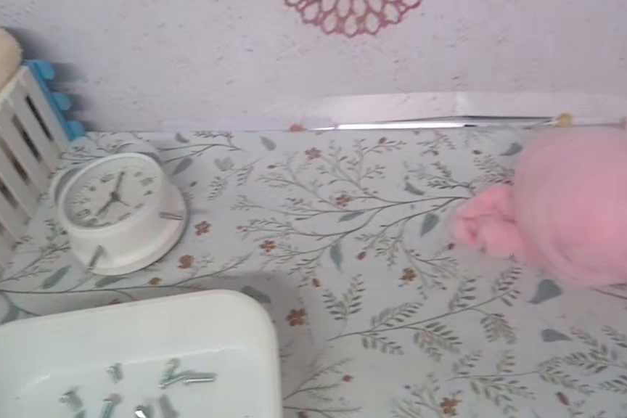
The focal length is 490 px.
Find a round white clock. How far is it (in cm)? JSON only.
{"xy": [123, 212], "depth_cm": 45.7}
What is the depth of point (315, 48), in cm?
55.0
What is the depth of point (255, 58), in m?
0.560
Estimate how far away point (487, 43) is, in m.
0.533
